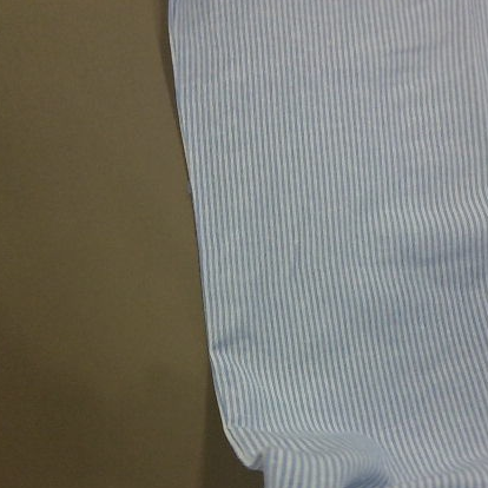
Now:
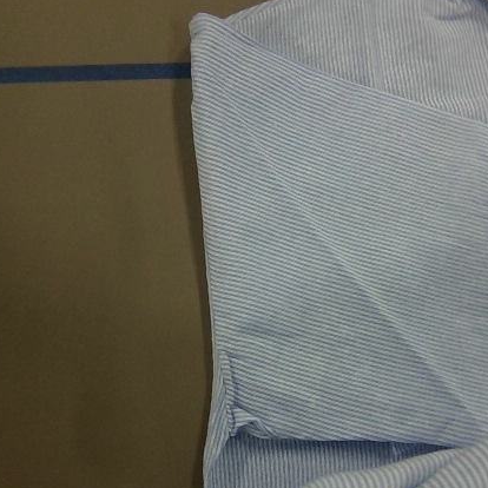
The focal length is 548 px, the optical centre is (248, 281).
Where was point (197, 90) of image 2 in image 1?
out of view
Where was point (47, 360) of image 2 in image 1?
[69, 210]
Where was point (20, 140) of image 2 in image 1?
out of view
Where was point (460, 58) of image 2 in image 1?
out of view
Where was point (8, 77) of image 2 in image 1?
out of view
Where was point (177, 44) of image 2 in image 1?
out of view
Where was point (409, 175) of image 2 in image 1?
out of view
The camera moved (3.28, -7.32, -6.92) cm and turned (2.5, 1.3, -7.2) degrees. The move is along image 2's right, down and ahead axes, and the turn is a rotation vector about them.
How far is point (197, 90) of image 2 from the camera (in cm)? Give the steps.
Match in image 1: out of view, so can't triangulate
Estimated depth ≈ 30.8 cm
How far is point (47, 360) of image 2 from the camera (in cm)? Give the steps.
Match in image 1: (69, 210)
Lens distortion: small
Corrected for the turn = (69, 210) rotated by (-2.5, -1.3, 7.2) degrees = (65, 211)
Shift in y = 211 - 360 = -149 px
Pixels from centre = 211 - 281 = -70 px
Depth = (focal length × move down - pixels from centre × move ahead) / shift = (548 × (-7.32) - (-70) × (-6.92)) / (-149) = (-4011.36 - 484.4) / (-149) = -4495.76 / (-149) = 30.2 cm
